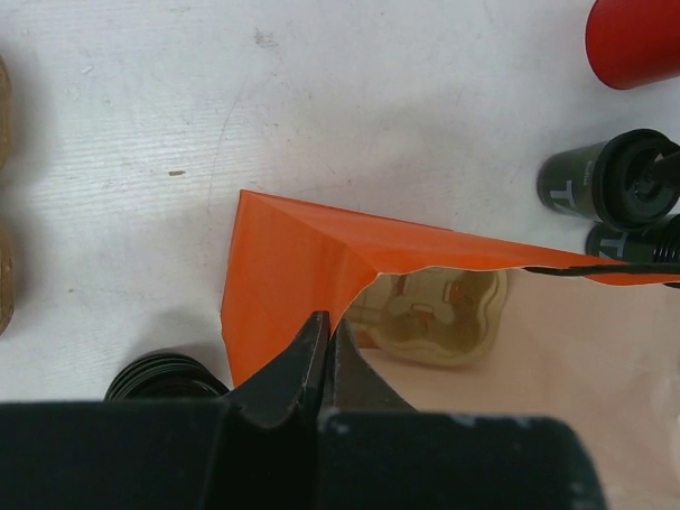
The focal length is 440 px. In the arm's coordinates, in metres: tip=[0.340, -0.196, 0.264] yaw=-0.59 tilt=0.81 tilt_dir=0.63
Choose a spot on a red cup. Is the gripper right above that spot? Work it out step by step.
Red cup: pixel (642, 42)
Where the gripper would land: (248, 255)
Offset right in the image ≈ 0.350 m
Offset up in the image ≈ 0.192 m
Image right, in the arm's axes = (cos(yaw), sin(yaw)) = (cos(-0.59), sin(-0.59)) = (0.831, -0.556)
Image up, in the arm's axes = (-sin(yaw), cos(yaw)) = (0.556, 0.831)
Move = offset right × image right + offset up × image up = 0.350 × (0.831, -0.556) + 0.192 × (0.556, 0.831) = (0.398, -0.035) m
Target = tip + move = (0.340, -0.196) + (0.398, -0.035) = (0.738, -0.231) m
Length of the move = √(0.398² + (-0.035)²) = 0.400 m
Lined up (within 0.02 m)? 0.400 ≥ 0.02, so no
